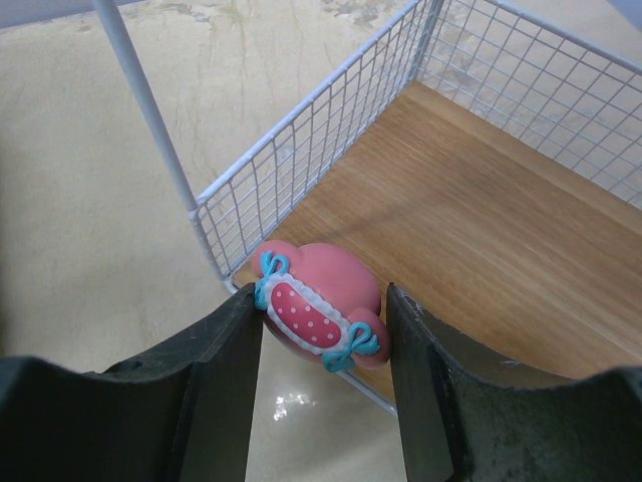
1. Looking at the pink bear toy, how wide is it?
Approximately 1.5 inches
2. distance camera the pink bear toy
Approximately 4.6 inches
